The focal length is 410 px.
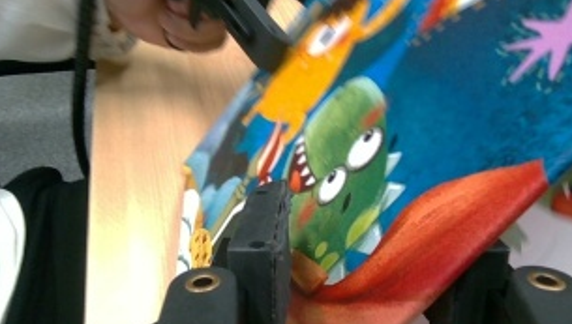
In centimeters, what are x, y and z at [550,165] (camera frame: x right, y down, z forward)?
(4.2, 0.1, 6.2)

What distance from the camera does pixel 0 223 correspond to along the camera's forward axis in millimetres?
315

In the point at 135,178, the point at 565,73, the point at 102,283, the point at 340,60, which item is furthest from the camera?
the point at 135,178

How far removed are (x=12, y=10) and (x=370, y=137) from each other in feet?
1.06

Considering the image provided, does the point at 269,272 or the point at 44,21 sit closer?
the point at 269,272

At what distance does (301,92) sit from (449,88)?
0.10m

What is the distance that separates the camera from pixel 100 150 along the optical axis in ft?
0.98

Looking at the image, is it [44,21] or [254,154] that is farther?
[44,21]

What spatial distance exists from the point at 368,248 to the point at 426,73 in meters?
0.04

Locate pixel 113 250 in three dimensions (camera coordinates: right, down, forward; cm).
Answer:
(-9.6, 5.0, 23.2)

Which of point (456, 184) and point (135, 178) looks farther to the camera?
point (135, 178)

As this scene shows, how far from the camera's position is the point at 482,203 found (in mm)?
69

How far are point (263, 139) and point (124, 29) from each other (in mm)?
196

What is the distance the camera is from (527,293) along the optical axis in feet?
0.20

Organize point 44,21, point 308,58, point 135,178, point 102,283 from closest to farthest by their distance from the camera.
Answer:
1. point 308,58
2. point 102,283
3. point 135,178
4. point 44,21

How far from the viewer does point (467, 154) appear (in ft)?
0.25

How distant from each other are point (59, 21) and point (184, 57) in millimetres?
110

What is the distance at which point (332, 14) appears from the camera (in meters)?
0.19

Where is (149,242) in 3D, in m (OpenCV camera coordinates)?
(-0.078, 0.046, 0.236)

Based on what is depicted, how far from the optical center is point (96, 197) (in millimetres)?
263

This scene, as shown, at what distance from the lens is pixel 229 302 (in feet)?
0.21

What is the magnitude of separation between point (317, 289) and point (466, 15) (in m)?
0.07

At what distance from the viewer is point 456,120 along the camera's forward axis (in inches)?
3.21
